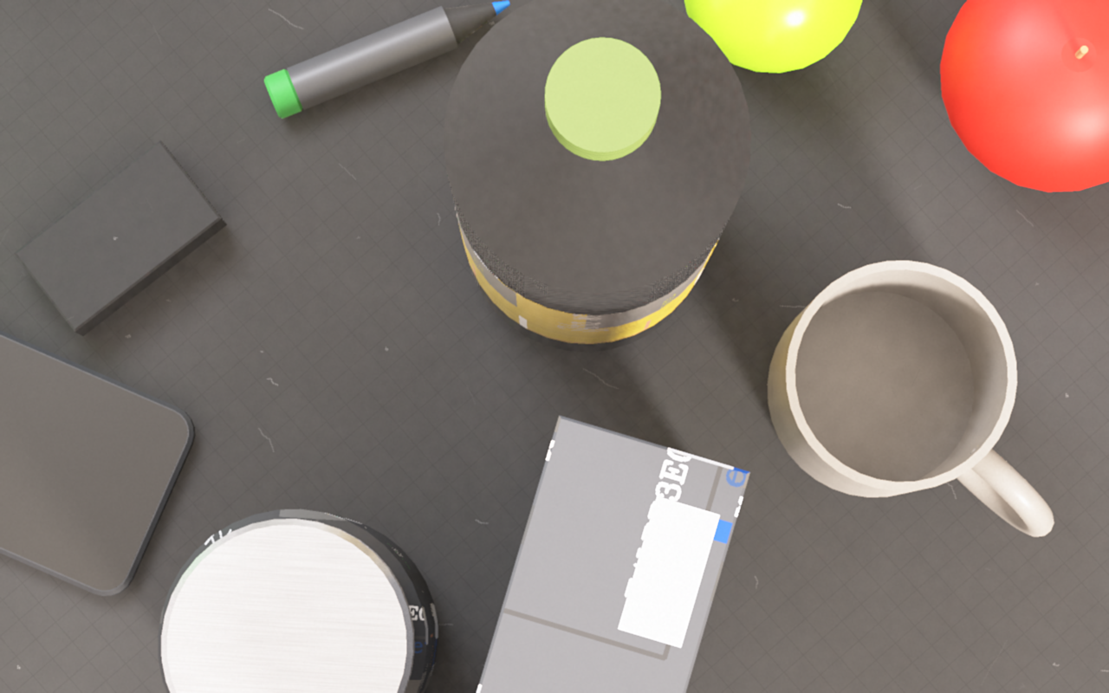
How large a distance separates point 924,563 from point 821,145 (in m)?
0.156

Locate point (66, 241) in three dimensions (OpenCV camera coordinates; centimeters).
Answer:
(-17.4, -3.7, 106.3)

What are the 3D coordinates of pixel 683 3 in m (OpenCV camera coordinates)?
(0.047, -0.125, 1.092)

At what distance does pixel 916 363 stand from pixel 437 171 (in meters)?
0.186

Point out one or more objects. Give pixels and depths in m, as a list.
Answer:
- mug [902, 390]: 1.077 m

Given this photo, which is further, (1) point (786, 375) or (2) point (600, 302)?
(1) point (786, 375)

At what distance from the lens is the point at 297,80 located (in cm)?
107.3

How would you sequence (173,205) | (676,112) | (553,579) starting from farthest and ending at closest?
1. (173,205)
2. (553,579)
3. (676,112)

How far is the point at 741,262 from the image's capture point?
1085mm

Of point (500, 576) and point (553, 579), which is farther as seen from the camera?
point (500, 576)

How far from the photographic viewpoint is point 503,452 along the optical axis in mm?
1079

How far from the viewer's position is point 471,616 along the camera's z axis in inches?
42.31

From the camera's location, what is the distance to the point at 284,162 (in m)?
1.087

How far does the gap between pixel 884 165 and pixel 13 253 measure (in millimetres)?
318

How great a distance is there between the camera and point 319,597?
93.7 centimetres

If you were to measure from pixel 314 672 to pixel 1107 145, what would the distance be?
12.87 inches

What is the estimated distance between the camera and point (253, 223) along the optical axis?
1085 mm

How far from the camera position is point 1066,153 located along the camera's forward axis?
1024 mm
